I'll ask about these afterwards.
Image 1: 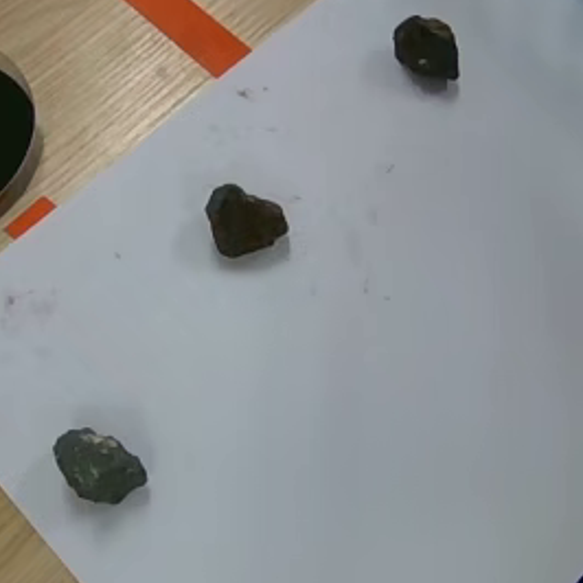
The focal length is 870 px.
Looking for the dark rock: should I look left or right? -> left
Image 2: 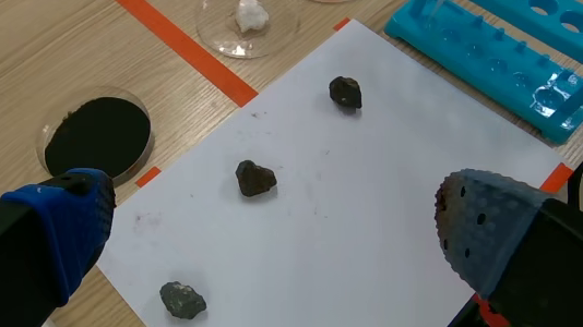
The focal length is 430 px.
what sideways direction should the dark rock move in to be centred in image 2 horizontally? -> right
